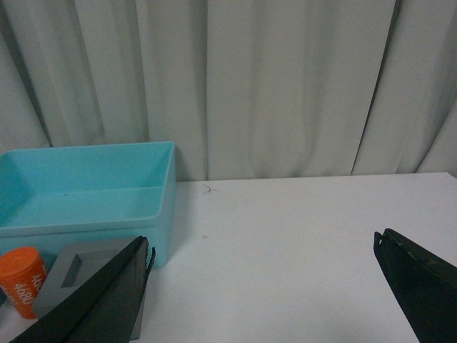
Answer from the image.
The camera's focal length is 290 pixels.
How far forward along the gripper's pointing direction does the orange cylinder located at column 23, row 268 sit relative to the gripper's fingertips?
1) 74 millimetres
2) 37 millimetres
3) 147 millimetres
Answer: 3) 147 millimetres
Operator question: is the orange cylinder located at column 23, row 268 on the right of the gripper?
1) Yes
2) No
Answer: 2) No
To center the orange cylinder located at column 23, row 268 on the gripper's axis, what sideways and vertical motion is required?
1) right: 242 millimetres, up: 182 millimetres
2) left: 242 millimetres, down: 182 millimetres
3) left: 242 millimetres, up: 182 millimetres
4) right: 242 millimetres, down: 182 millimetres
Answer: 2) left: 242 millimetres, down: 182 millimetres
